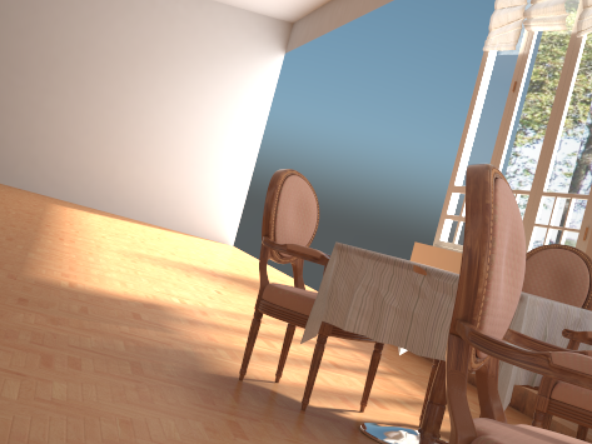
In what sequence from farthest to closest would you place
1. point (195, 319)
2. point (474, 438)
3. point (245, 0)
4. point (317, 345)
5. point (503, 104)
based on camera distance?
1. point (245, 0)
2. point (503, 104)
3. point (195, 319)
4. point (317, 345)
5. point (474, 438)

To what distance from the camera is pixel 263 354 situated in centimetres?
584

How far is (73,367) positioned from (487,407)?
1.96 m

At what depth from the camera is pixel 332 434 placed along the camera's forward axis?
13.6 ft

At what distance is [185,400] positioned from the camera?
13.0ft

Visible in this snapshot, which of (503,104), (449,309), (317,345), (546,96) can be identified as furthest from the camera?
(503,104)

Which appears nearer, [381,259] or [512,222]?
[512,222]

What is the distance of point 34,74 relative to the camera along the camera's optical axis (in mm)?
18343

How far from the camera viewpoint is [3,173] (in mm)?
18331

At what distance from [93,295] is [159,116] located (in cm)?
1280

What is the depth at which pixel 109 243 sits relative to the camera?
11.1m

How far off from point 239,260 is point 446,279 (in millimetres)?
10868

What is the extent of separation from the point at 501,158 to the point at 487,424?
20.2 ft

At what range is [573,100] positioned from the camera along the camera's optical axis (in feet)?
24.0

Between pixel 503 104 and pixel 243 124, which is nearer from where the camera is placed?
pixel 503 104

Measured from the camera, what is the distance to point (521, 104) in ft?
26.7

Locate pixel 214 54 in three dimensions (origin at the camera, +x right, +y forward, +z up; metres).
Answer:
(-1.39, 18.95, 2.88)

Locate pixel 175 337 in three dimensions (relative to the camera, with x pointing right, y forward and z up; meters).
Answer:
(-0.60, 5.54, -0.57)

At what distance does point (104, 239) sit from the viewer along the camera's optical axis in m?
11.4

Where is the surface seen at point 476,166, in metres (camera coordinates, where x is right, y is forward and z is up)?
(0.35, 2.25, 0.11)

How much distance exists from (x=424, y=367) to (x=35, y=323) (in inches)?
140

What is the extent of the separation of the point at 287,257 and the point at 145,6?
14.5 metres

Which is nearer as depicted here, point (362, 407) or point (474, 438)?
point (474, 438)
